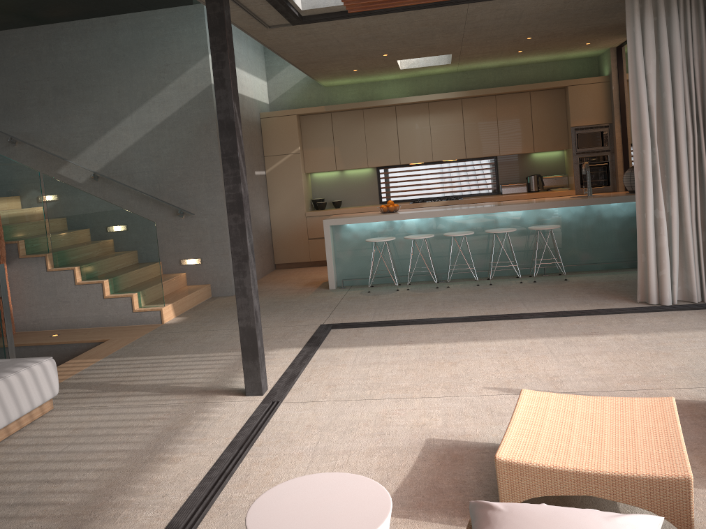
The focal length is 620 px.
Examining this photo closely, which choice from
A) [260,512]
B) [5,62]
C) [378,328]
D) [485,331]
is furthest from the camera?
[5,62]

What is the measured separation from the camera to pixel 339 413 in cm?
390

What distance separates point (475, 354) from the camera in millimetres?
4805

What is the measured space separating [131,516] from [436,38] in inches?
236

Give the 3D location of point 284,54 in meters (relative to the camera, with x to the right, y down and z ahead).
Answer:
(-0.82, -2.52, 7.25)

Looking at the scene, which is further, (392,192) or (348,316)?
(392,192)

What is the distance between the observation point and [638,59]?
5.42 metres

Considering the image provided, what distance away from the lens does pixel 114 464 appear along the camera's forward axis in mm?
3433

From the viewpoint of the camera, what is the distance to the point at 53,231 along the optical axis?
6.95 metres

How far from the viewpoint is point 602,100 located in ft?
29.7

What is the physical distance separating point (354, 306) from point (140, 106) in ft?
13.0

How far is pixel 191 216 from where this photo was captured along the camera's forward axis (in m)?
8.09

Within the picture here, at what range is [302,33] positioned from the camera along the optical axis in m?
6.27

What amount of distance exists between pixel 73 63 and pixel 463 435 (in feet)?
23.7

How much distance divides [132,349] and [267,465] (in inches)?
119

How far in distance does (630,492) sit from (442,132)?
790cm

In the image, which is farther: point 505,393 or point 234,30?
point 234,30

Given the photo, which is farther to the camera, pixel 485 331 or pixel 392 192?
pixel 392 192

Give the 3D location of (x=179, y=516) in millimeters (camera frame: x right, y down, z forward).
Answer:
(-770, 1110, 2840)

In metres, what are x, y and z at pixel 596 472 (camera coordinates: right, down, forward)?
(0.91, 0.77, 2.38)

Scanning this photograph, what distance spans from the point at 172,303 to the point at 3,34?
4.53 m

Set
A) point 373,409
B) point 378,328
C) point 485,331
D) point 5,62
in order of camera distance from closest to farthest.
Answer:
point 373,409 < point 485,331 < point 378,328 < point 5,62

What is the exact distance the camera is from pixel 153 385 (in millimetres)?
4720
